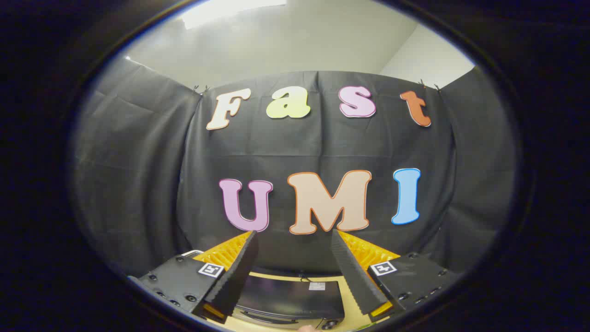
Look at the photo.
**Question:** The surface at [203, 133] is further than the surface at [416, 115] by how much in cm? Digits only.
**Answer:** 15.0

**Question:** How far does the camera sit from the surface at [281, 161] in cm? Digits only.
**Answer:** 67.7

**Question:** Depth to the surface at [313, 252], please. Measure in cm. Digits only.
**Answer:** 63.0

**Question:** Tell me how far into the scene the surface at [261, 127] sits, measured from the camera. Measure in cm. Digits only.
**Answer:** 70.3

**Question:** Give me the depth of the surface at [197, 134]. Measure in cm. Digits only.
**Answer:** 75.7

**Question:** I need to know if the surface at [304, 149] is closer than 110 centimetres to the camera.
**Answer:** yes

**Question:** Any idea how far the surface at [416, 115] is from the surface at [304, 149] in cm? Digits only.
**Answer:** 69.7

**Question:** how far is the surface at [281, 161] from the surface at [203, 133] in real life
Measure in cm. Digits only.
**Answer:** 54.5

